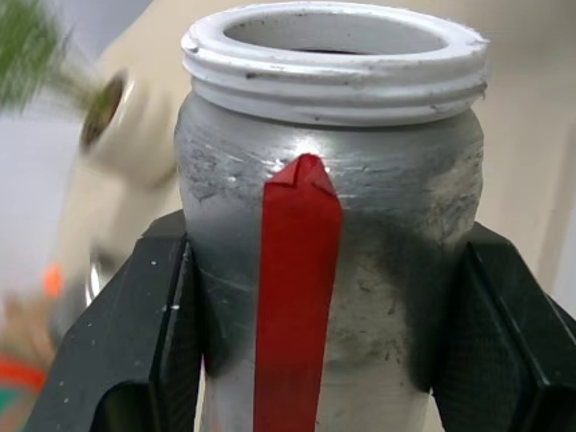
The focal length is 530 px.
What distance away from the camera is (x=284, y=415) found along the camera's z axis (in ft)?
0.243

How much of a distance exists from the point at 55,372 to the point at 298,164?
0.121 feet

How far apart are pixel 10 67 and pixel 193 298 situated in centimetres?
37.9

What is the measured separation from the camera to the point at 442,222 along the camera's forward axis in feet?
0.218

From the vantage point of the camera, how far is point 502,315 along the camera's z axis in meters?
0.066

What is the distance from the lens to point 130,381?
0.191 ft

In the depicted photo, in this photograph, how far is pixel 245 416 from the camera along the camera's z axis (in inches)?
3.06

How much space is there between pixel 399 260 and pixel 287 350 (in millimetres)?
18

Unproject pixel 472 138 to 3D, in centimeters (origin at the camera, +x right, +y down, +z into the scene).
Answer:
(2.4, -1.0, 6.8)

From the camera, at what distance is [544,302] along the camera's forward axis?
6.9 centimetres

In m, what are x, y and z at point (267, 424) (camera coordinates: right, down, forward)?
(-0.003, 0.029, 0.076)

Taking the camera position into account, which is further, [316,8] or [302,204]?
[316,8]

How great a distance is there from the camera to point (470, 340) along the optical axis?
0.238ft

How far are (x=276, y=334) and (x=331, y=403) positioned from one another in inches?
0.55

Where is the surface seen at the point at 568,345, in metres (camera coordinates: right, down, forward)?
(0.033, 0.015, 0.064)

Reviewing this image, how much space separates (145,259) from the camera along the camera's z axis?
74 millimetres

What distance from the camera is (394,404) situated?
78 millimetres
